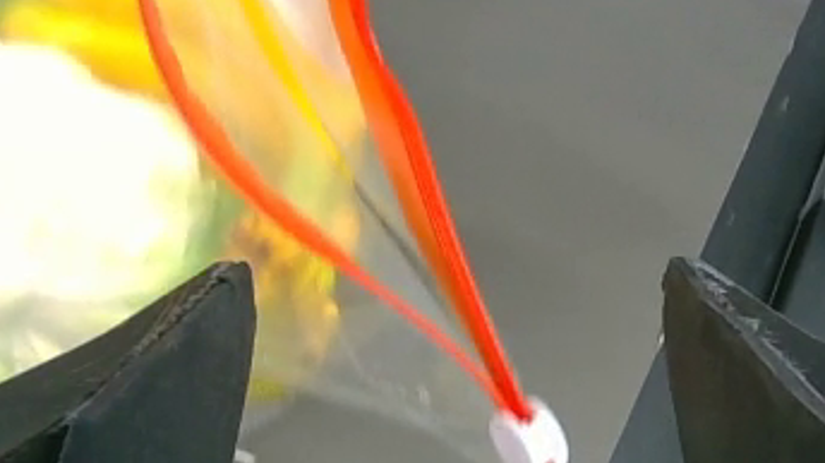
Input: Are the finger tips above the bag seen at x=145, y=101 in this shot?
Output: No.
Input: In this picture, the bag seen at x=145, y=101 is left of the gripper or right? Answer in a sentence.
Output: It's left for the bag seen at x=145, y=101.
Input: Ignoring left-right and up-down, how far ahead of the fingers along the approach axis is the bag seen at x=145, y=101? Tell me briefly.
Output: 12.0 centimetres along the approach axis.
